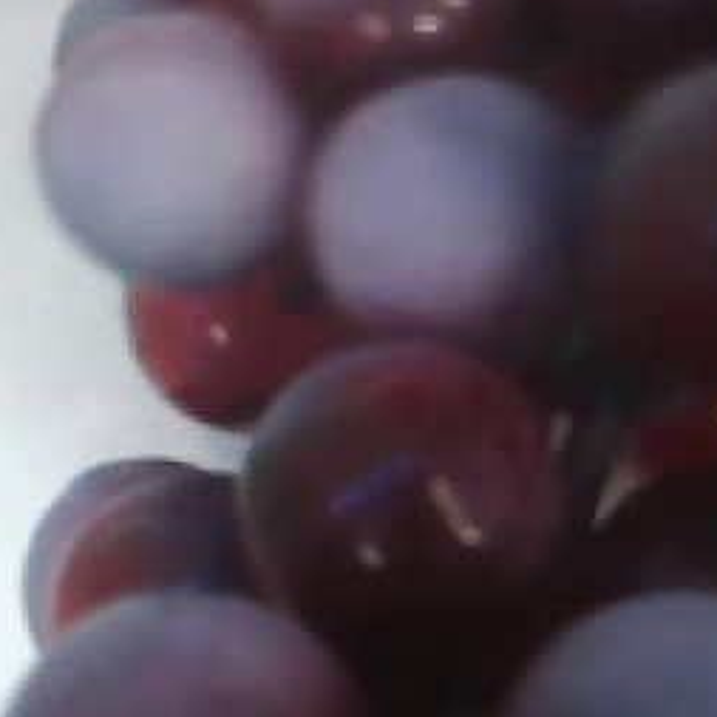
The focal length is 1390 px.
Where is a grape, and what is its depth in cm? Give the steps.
Pixel: (168, 128)
Endpoints: (38, 148), (301, 148)
Span in the image = 301 - 38 = 263 px
Physical span ≈ 1.9 cm
Distance = focal length * physical span / span in the image = 1390 * 1.9 / 263 = 10.0 cm
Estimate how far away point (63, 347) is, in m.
0.14
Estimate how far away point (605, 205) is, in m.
0.08
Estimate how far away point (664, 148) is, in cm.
8.0
